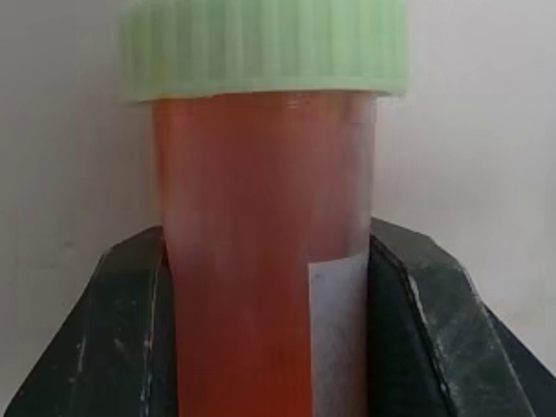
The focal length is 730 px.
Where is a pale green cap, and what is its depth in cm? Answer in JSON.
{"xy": [256, 33], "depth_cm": 7.1}
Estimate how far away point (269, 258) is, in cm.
7.7
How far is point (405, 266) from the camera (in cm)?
7.7
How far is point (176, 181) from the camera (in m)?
0.08
